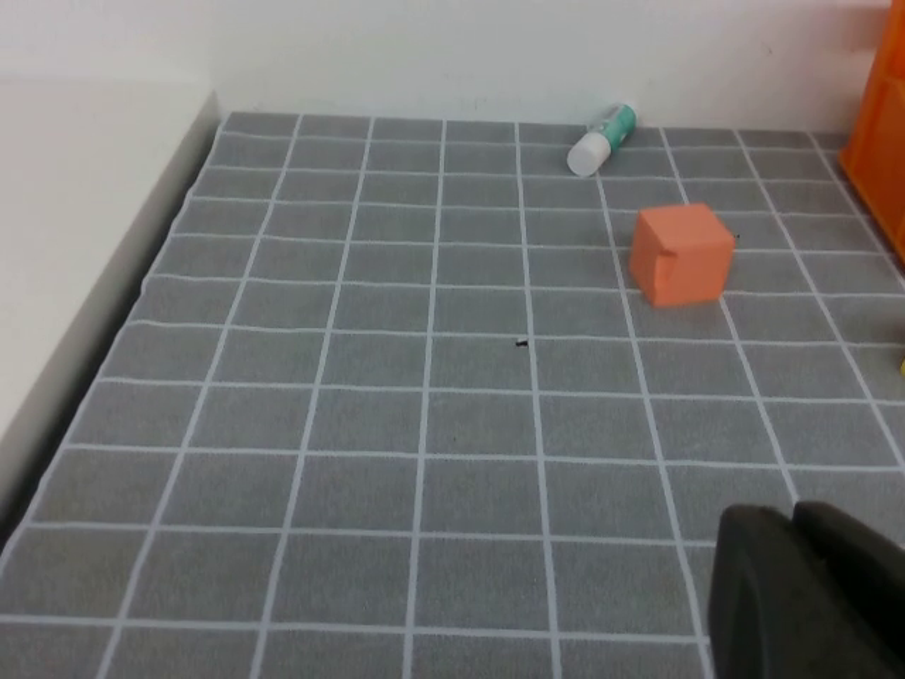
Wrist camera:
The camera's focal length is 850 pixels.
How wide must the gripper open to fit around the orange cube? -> 0.050m
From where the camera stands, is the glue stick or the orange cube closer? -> the orange cube
